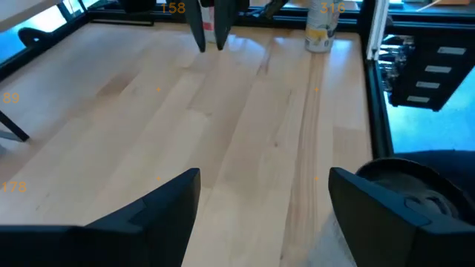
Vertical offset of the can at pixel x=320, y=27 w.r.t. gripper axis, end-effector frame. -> 3.7 inches up
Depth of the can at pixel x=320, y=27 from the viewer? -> approximately 17.7 inches
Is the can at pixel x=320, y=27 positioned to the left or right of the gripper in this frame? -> right
